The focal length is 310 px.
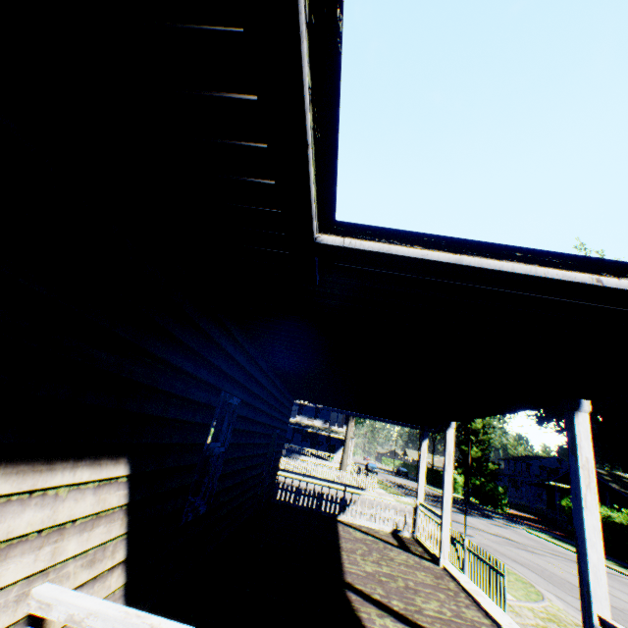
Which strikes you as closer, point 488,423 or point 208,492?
point 208,492

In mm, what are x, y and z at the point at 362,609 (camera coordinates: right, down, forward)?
(743, 4527, 4805)

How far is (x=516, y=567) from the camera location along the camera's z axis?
13.4 meters

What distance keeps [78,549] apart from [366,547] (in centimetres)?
788

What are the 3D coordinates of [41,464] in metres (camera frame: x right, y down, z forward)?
(-1.52, 0.84, 1.75)

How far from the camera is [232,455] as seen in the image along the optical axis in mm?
5301

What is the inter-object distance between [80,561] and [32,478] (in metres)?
0.96

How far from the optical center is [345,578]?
582 centimetres

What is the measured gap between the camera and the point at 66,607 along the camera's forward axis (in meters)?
1.81

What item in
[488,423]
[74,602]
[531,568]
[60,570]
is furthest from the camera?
[488,423]

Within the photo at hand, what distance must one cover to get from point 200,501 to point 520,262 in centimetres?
508

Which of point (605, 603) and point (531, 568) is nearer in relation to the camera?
point (605, 603)

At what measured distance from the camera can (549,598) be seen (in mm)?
10477

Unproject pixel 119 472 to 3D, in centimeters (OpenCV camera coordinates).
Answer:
(-151, 123, 243)

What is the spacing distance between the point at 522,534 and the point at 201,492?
29.0 meters

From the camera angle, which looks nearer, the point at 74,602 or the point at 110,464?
the point at 74,602

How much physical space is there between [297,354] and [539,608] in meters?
11.2

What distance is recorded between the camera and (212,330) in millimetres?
3652

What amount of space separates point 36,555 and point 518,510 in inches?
2349

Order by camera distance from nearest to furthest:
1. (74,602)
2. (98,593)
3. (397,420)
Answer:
(74,602) → (98,593) → (397,420)

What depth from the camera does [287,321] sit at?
3.94 meters

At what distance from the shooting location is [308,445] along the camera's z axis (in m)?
44.6

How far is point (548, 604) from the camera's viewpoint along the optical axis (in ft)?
32.1
